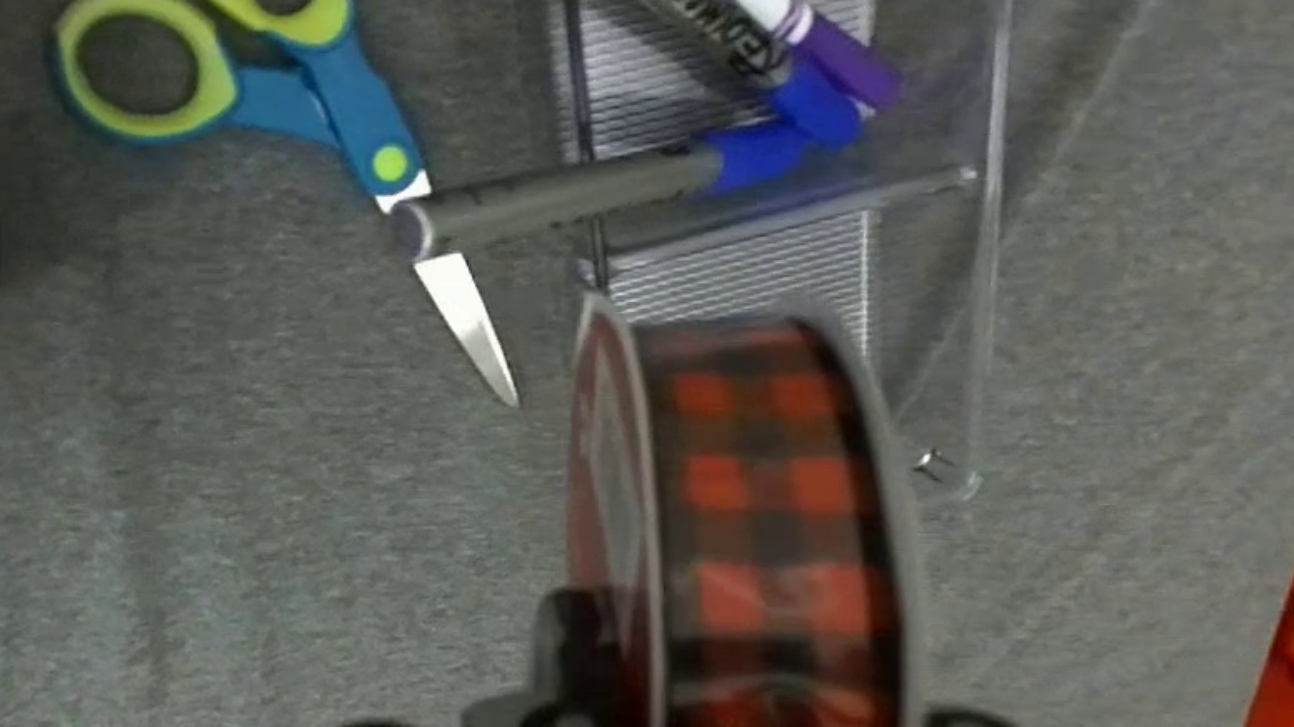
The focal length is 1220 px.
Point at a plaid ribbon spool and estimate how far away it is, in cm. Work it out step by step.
Location: (761, 587)
Opposite edges: (625, 652), (900, 622)
Apparent span = sqrt((900 - 625)**2 + (652 - 622)**2) = 277 px
Physical span ~ 3.1 cm
Depth = focal length * physical span / apparent span = 1220 * 3.1 / 277 = 13.7 cm
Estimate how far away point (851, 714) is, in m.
0.134
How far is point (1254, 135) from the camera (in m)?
0.452
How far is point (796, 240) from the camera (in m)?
0.413
